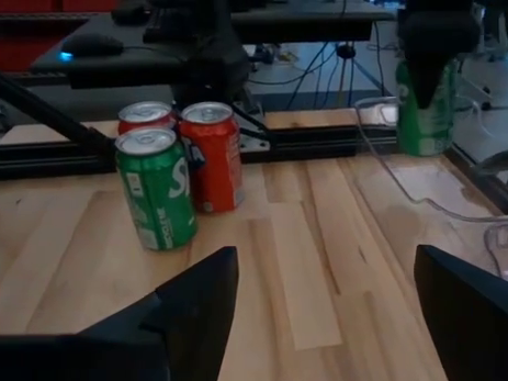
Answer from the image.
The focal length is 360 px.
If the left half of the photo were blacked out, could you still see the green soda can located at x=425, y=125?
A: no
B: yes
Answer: B
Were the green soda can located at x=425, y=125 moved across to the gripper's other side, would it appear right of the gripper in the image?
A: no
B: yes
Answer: A
